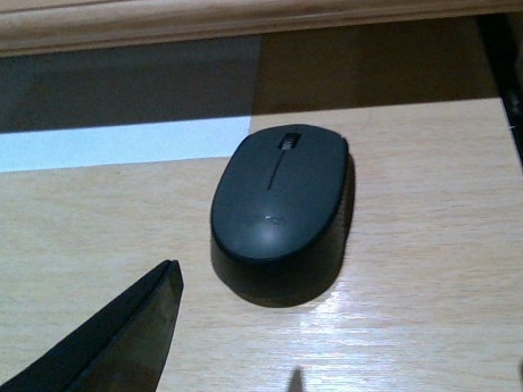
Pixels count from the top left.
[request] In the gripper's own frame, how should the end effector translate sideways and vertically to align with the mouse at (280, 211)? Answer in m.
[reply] 0.023 metres left, 0.040 metres down
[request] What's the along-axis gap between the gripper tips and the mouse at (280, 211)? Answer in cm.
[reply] 8.1 centimetres
